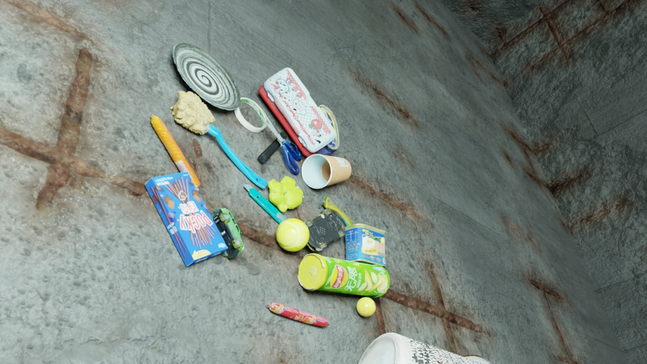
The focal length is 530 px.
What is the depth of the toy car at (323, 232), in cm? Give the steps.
Endpoints: (307, 245), (343, 220)
Real size ≈ 9.4 cm
Size in the image = sqrt((343 - 307)^2 + (245 - 220)^2) = 44 px
Distance = focal length * real size / size in the image = 530 * 9.4 / 44 = 113.2 cm
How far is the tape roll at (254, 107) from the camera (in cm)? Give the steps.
Endpoints: (240, 98), (266, 127)
Real size ≈ 8.7 cm
Size in the image = sqrt((266 - 240)^2 + (127 - 98)^2) = 39 px
Distance = focal length * real size / size in the image = 530 * 8.7 / 39 = 118.2 cm
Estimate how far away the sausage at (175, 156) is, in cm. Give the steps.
Endpoints: (152, 115), (197, 188)
Real size ≈ 15.4 cm
Size in the image = sqrt((197 - 152)^2 + (188 - 115)^2) = 86 px
Distance = focal length * real size / size in the image = 530 * 15.4 / 86 = 94.9 cm
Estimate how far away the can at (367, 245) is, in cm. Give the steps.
Endpoints: (365, 224), (365, 262)
Real size ≈ 8.5 cm
Size in the image = 262 - 224 = 38 px
Distance = focal length * real size / size in the image = 530 * 8.5 / 38 = 118.6 cm
